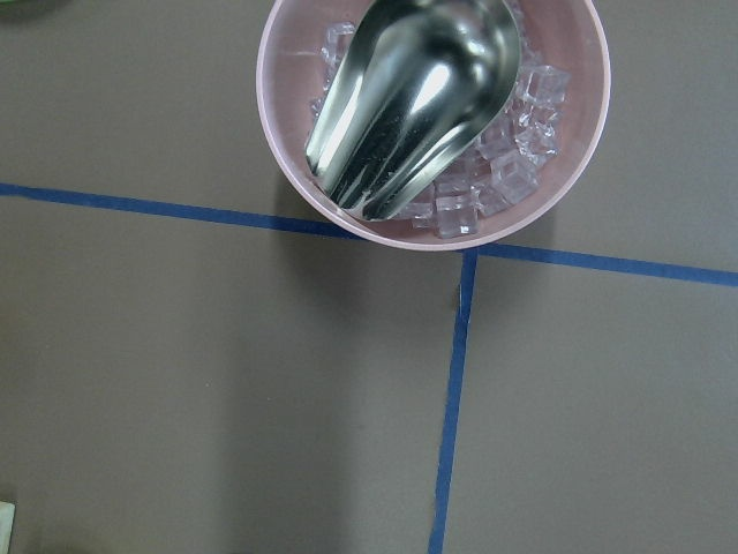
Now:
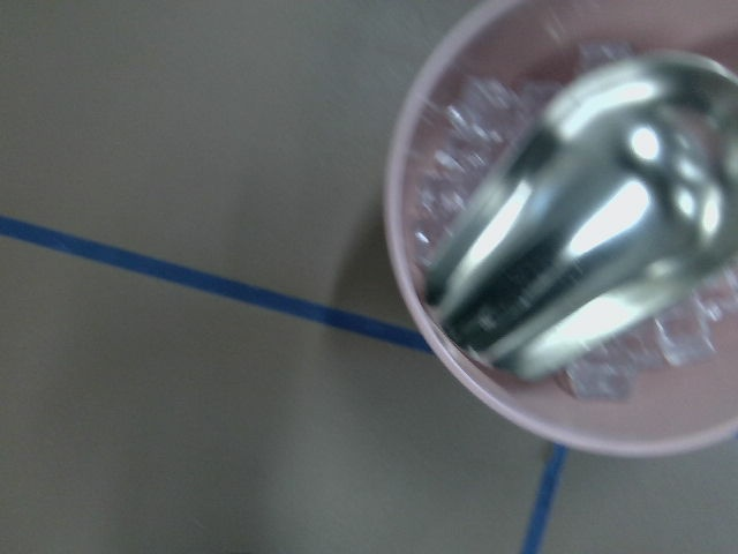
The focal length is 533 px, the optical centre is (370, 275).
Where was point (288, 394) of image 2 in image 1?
[253, 283]
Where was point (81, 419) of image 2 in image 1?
[112, 320]
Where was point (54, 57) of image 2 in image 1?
[65, 76]
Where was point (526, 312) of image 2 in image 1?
[383, 174]
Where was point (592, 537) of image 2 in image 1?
[503, 363]
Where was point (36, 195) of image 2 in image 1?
[65, 171]
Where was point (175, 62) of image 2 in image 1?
[144, 63]
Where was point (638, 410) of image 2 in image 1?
[480, 232]
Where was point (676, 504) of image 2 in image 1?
[571, 330]
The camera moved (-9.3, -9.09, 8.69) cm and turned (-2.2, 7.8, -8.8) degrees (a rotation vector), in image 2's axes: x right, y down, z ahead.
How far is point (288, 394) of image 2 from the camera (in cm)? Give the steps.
Same point in image 1: (253, 283)
Lens distortion: small
Corrected for the turn = (253, 283) rotated by (2.2, -7.8, 8.8) degrees = (176, 238)
Disparity in y = 238 - 394 = -156 px
Pixels from centre = 238 - 275 = -37 px
Depth = (focal length × move down - pixels from centre × move ahead) / disparity = (533 × (-9.09) - (-37) × 8.69) / (-156) = (-4844.97 - (-321.53)) / (-156) = -4523.44 / (-156) = 29.0 cm
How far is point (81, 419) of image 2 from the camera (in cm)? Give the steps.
Same point in image 1: (112, 320)
Lens distortion: small
Corrected for the turn = (112, 320) rotated by (2.2, -7.8, 8.8) degrees = (13, 253)
Disparity in y = 253 - 419 = -166 px
Pixels from centre = 253 - 275 = -22 px
Depth = (focal length × move down - pixels from centre × move ahead) / disparity = (533 × (-9.09) - (-22) × 8.69) / (-166) = (-4844.97 - (-191.18)) / (-166) = -4653.79 / (-166) = 28.0 cm
